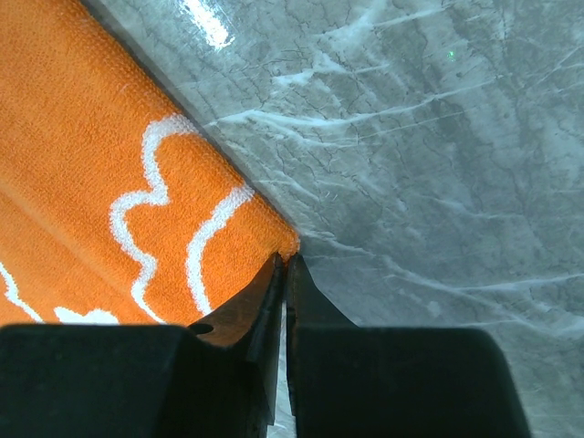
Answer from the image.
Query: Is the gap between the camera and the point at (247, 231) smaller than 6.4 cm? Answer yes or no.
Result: no
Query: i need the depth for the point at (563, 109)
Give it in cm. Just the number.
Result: 10.2
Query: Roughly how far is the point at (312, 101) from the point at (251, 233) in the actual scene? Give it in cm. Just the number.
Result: 5.7
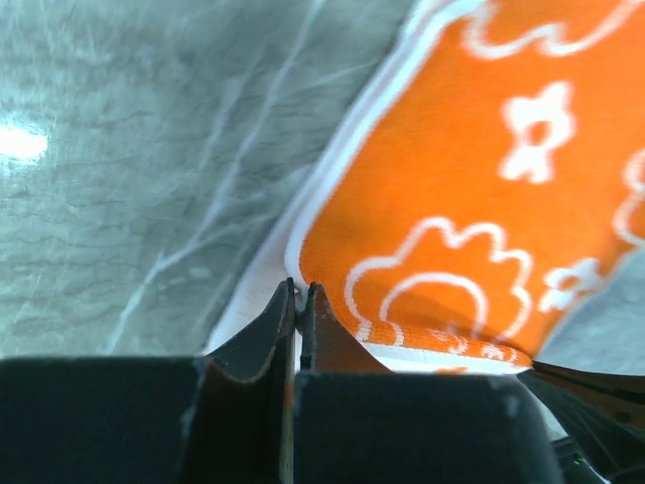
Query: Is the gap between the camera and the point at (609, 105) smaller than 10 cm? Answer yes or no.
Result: no
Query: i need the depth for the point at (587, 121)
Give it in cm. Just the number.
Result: 20.4
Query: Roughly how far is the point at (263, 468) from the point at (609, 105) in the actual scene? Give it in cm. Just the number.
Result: 23.8
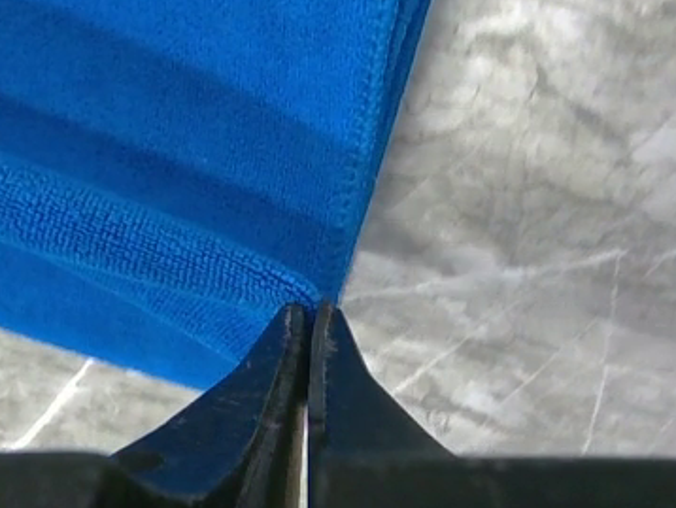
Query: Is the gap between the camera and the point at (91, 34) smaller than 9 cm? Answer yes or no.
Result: no
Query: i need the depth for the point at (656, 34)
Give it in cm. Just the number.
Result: 17.2
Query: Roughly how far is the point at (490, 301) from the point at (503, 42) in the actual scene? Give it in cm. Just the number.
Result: 6.9
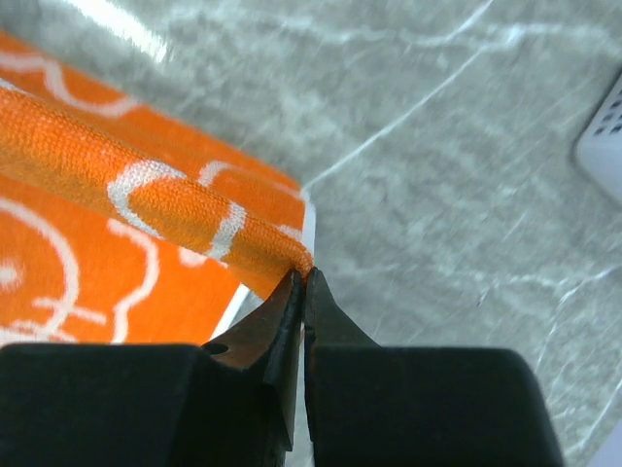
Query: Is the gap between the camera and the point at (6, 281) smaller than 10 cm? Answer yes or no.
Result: no
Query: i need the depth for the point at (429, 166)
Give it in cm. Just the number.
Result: 25.2
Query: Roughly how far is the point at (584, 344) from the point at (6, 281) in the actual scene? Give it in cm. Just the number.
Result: 43.9
